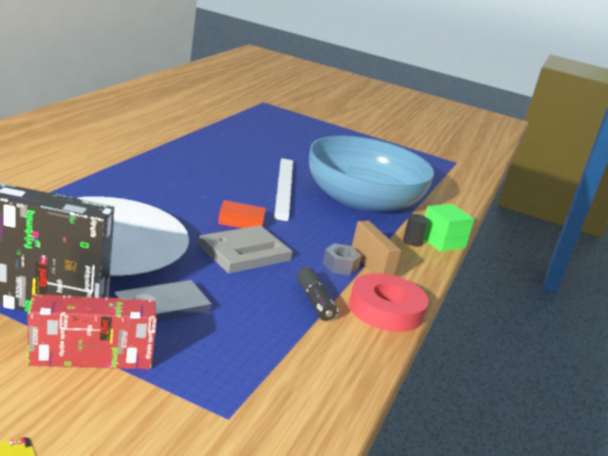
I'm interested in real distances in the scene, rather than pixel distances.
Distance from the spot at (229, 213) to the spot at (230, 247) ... 7.0 cm
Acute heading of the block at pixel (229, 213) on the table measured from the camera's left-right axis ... 3°
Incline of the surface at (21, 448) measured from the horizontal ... 0°
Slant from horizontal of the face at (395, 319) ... 90°
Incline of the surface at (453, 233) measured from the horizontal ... 90°
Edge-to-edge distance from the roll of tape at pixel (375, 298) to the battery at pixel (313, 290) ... 2.1 cm
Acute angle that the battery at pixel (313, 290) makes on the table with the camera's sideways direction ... 72°
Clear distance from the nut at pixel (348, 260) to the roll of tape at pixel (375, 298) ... 2.7 cm
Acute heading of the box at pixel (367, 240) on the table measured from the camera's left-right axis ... 64°
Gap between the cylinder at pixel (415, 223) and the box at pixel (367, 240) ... 6.5 cm
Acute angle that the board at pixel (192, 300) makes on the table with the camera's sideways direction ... 33°
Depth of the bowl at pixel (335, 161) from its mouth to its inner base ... 4.9 cm
